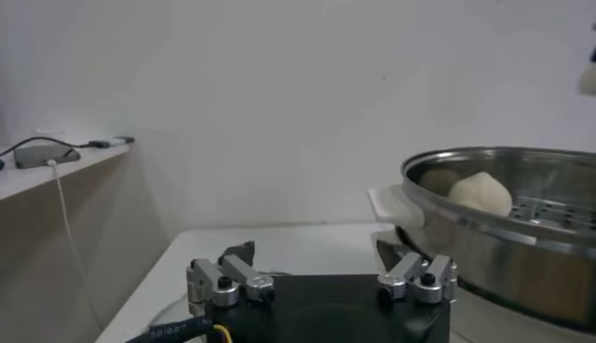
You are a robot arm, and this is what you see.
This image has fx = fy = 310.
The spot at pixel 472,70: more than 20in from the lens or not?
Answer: Yes.
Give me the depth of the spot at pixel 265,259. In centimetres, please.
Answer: ~58.2cm.
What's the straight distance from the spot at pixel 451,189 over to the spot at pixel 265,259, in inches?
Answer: ~13.7in.
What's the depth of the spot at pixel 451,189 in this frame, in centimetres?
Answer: ~42.3cm.
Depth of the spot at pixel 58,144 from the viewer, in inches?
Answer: ~20.9in.
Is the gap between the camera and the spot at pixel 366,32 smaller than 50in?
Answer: Yes.
